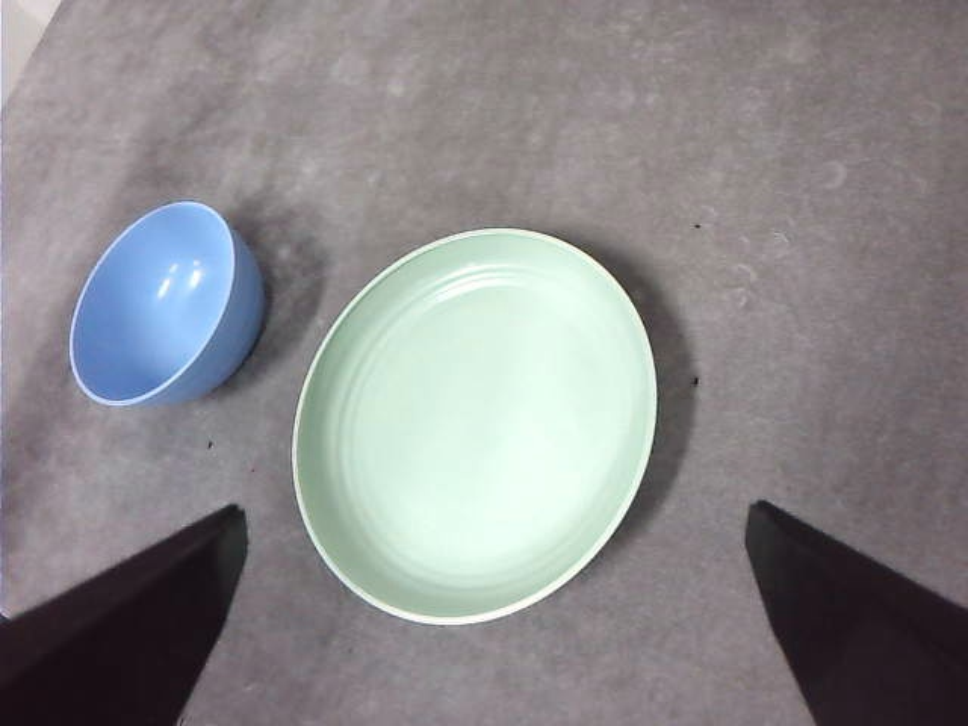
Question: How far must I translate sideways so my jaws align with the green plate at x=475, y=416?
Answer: Close to 1.1 centimeters to the left.

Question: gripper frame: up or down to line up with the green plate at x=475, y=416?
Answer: It's down in the gripper's frame.

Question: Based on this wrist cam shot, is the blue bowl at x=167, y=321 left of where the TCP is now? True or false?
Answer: true

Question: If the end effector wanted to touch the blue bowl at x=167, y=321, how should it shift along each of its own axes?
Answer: It's 22.6 centimeters to the left, 7.3 centimeters down and 34.4 centimeters forward.

